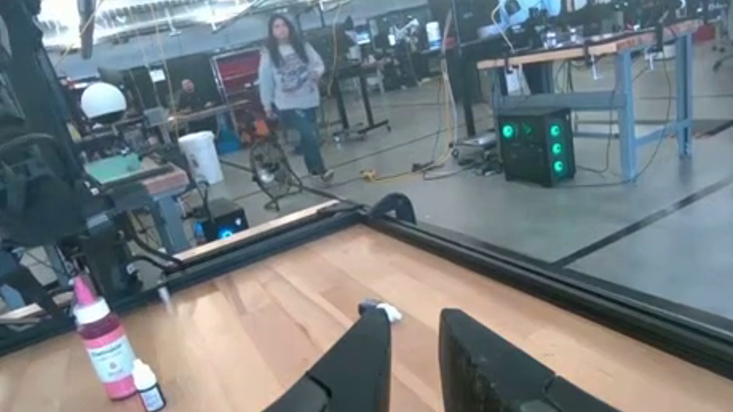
**With only a small cloth at hand, which would be easier to cover completely, the computer tower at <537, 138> or the bottle at <110, 353>?**
The bottle.

**If pixels are streamed from the bottom row upward, does the computer tower arrive before the bottle at <110, 353>?**
No.

**If this image were a map with north pointing up, which of the bottle at <110, 353> or the computer tower would lie further north?**
The computer tower.

**If the image is cropped to the columns between its left edge and the bottle at <110, 353>'s center, is the computer tower's center inside the crop?**
No.

**Which direction, right or left, must x grow across the image so that the computer tower gets a smaller x than the bottle at <110, 353>?**
Left.

**If the left arm grips the computer tower across its width and the right arm grips the bottle at <110, 353> the same way, which arm's gripper is open narrower, right arm or left arm?**
Right arm.

